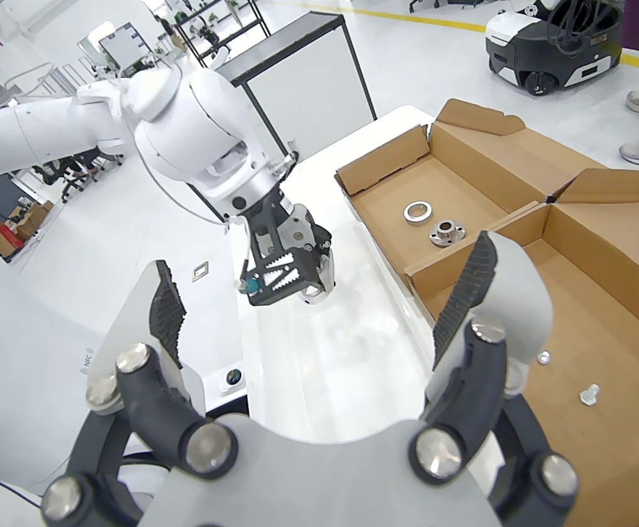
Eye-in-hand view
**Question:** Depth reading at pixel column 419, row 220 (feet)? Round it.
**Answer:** 2 feet

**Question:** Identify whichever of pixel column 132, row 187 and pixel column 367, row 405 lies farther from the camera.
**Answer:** Pixel column 132, row 187

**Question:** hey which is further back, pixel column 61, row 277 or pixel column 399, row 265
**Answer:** Pixel column 61, row 277

